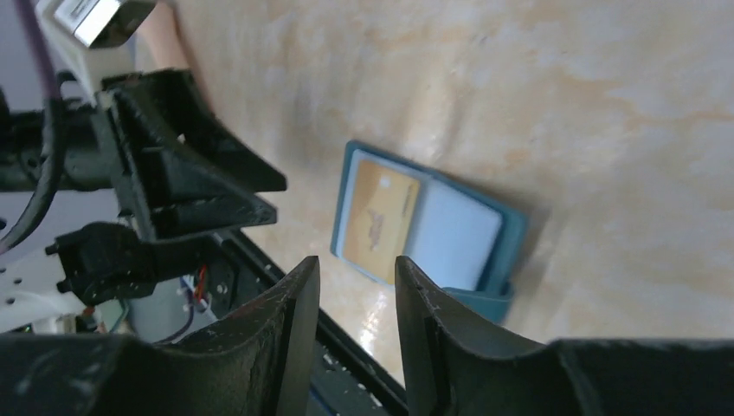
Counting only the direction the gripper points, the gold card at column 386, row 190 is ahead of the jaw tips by 108 mm.
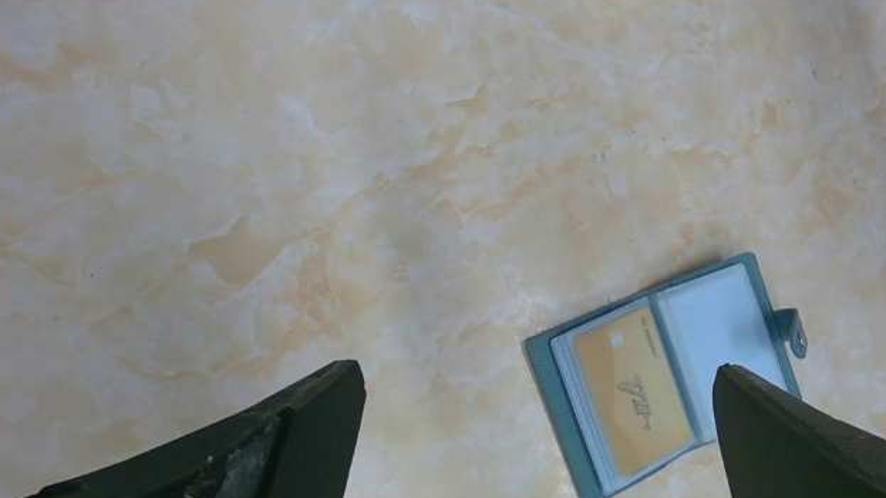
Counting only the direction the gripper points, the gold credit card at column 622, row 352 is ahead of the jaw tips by 127 mm.
